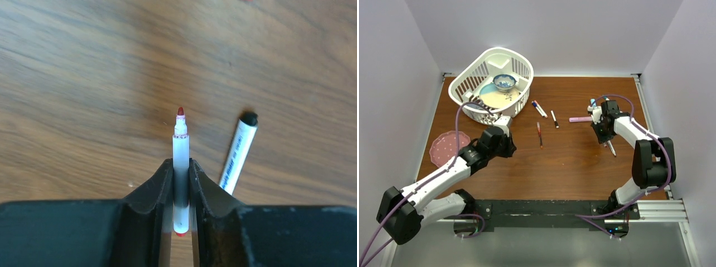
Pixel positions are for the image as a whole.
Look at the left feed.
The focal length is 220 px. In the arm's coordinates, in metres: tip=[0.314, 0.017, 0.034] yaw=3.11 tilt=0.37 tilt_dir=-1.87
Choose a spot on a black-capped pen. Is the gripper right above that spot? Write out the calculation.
Black-capped pen: pixel (238, 153)
Where the gripper would land: (180, 163)
Offset right in the picture: about 0.046 m
Offset up in the picture: about -0.007 m, ignoring height (the point only appears above the landing spot because of the viewpoint)
Picture right, in the arm's axes = (cos(yaw), sin(yaw)) = (cos(3.11), sin(3.11)) = (-1.000, 0.032)
Picture up, in the arm's axes = (-sin(yaw), cos(yaw)) = (-0.032, -1.000)
Move = offset right * picture right + offset up * picture up = 0.046 * (-1.000, 0.032) + (-0.007) * (-0.032, -1.000) = (-0.046, 0.008) m
Target = tip + move = (0.314, 0.017) + (-0.046, 0.008) = (0.268, 0.025) m
Length of the move = sqrt((-0.046)^2 + 0.008^2) = 0.047 m
Lined up (within 0.02 m)? 0.047 >= 0.02, so no
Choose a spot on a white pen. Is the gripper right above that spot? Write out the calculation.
White pen: pixel (180, 145)
Where the gripper would land: (180, 163)
Offset right in the picture: about -0.002 m
Offset up in the picture: about 0.025 m
Picture right, in the arm's axes = (cos(yaw), sin(yaw)) = (cos(3.11), sin(3.11)) = (-1.000, 0.032)
Picture up, in the arm's axes = (-sin(yaw), cos(yaw)) = (-0.032, -1.000)
Move = offset right * picture right + offset up * picture up = -0.002 * (-1.000, 0.032) + 0.025 * (-0.032, -1.000) = (0.001, -0.025) m
Target = tip + move = (0.314, 0.017) + (0.001, -0.025) = (0.315, -0.008) m
Length of the move = sqrt(0.001^2 + (-0.025)^2) = 0.025 m
Lined up (within 0.02 m)? 0.025 >= 0.02, so no
